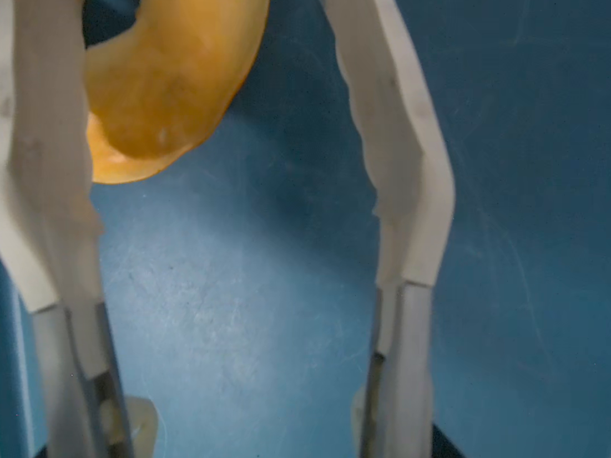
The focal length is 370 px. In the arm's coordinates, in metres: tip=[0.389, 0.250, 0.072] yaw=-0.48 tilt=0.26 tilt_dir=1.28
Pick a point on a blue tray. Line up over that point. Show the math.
Blue tray: at (599, 6)
Spot straight below the gripper: (255, 305)
Gap right in the picture: about 0.106 m
Gap up in the picture: about 0.098 m
Picture right, in the arm's axes = (cos(yaw), sin(yaw)) = (cos(-0.48), sin(-0.48)) = (0.887, -0.462)
Picture up, in the arm's axes = (-sin(yaw), cos(yaw)) = (0.462, 0.887)
Move = gap right * picture right + gap up * picture up = 0.106 * (0.887, -0.462) + 0.098 * (0.462, 0.887) = (0.139, 0.038) m
New position = tip + move = (0.389, 0.250) + (0.139, 0.038) = (0.528, 0.288) m
Length of the move = sqrt(0.139^2 + 0.038^2) = 0.144 m
Lined up before the move (within 0.02 m)? 0.144 >= 0.02, so no
